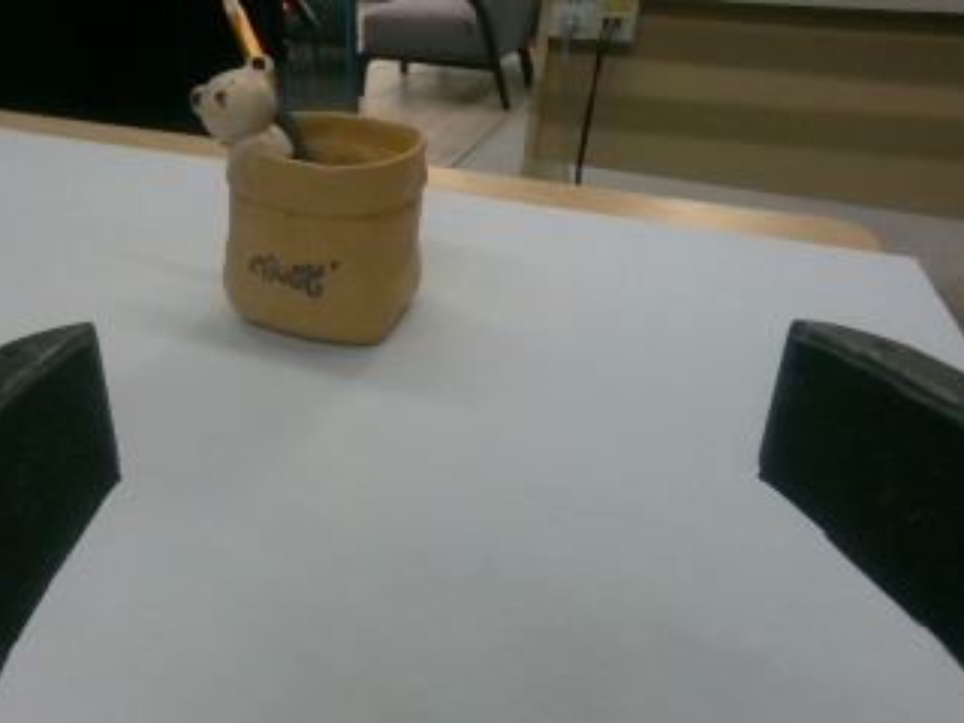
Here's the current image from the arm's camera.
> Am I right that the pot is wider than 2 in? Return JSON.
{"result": true}
